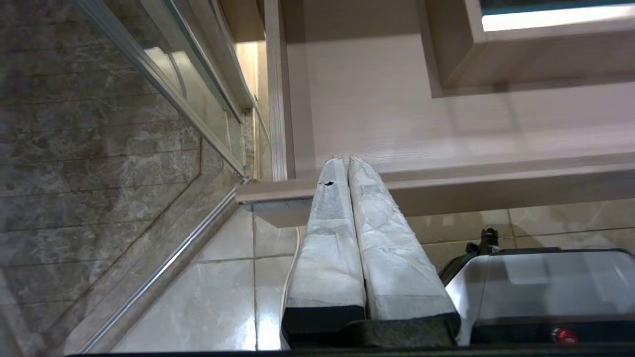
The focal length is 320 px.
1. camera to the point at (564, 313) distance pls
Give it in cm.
41.7cm
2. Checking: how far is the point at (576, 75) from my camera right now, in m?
0.479m
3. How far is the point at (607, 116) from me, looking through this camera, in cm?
47.3cm
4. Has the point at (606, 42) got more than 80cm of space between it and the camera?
no
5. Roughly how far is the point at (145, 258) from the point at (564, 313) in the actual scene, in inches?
26.9in
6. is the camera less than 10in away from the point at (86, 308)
no
